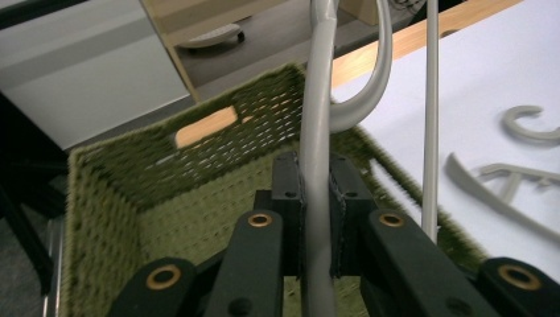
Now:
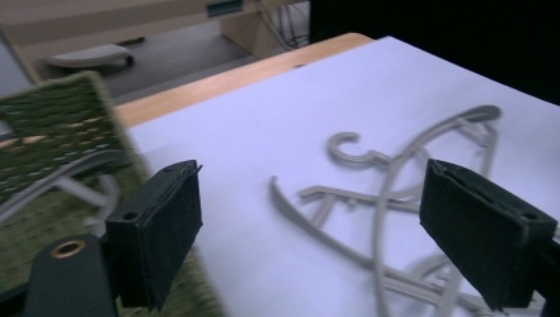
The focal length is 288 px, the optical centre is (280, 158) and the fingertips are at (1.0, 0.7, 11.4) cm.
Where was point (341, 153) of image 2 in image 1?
[521, 129]
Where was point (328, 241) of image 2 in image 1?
[521, 219]
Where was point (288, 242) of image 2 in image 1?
[474, 217]
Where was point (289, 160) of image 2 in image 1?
[461, 136]
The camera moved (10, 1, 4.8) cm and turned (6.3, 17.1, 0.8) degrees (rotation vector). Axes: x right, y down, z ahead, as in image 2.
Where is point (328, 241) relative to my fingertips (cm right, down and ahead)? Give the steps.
Same point in image 1: (521, 219)
Lens distortion: small
Corrected for the turn = (521, 219) rotated by (-6.3, -17.1, -0.8) degrees = (406, 237)
Disparity in x = 406 − 328 = 78 px
Pixels from centre = 406 − 280 = 126 px
Depth = (focal length × move right − pixels from centre × move ahead) ÷ disparity = (288 × 10 − 126 × 4.8) ÷ 78 = (2880 − 604.8) ÷ 78 = 2275.2 ÷ 78 = 29.2 cm
Right of the camera = (x − centre x) × depth ÷ focal length = (328 − 280) × 29.2 ÷ 288 = 4.9 cm
Down from the camera = (y − centre y) × depth ÷ focal length = (241 − 158) × 29.2 ÷ 288 = 8.4 cm
From the fingertips = (right, down, depth) − fingertips = (4.9, 8.4, 29.2) − (1.0, 0.7, 11.4) = (3.9, 7.7, 17.8) cm
Between the fingers? no
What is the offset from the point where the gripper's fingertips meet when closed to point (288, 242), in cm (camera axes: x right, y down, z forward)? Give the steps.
Same point in image 1: (474, 217)
Lens distortion: small
Corrected for the turn = (474, 217) rotated by (-6.3, -17.1, -0.8) degrees = (371, 239)
Disparity in x = 371 − 288 = 83 px
Pixels from centre = 371 − 280 = 91 px
Depth = (focal length × move right − pixels from centre × move ahead) ÷ disparity = (288 × 10 − 91 × 4.8) ÷ 83 = (2880 − 436.8) ÷ 83 = 2443.2 ÷ 83 = 29.4 cm
Right of the camera = (x − centre x) × depth ÷ focal length = (288 − 280) × 29.4 ÷ 288 = 0.8 cm
Down from the camera = (y − centre y) × depth ÷ focal length = (242 − 158) × 29.4 ÷ 288 = 8.6 cm
From the fingertips = (right, down, depth) − fingertips = (0.8, 8.6, 29.4) − (1.0, 0.7, 11.4) = (-0.2, 7.9, 18.0) cm
Between the fingers? no
